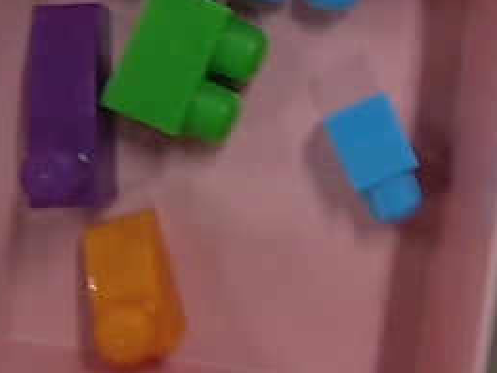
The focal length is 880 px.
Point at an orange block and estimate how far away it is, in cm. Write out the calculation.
Location: (129, 284)
Opposite edges: (109, 222), (148, 361)
Size in pixels = √((148 − 109)² + (361 − 222)²) = 144 px
Real size ≈ 6.5 cm
Depth = focal length × real size / size in pixels = 880 × 6.5 / 144 = 39.7 cm
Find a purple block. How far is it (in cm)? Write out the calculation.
Location: (69, 136)
Opposite edges: (62, 6), (69, 205)
Size in pixels = √((69 − 62)² + (205 − 6)²) = 199 px
Real size ≈ 9.2 cm
Depth = focal length × real size / size in pixels = 880 × 9.2 / 199 = 40.7 cm
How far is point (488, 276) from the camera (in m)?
0.331
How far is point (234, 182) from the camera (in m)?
0.430
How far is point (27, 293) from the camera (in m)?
0.430
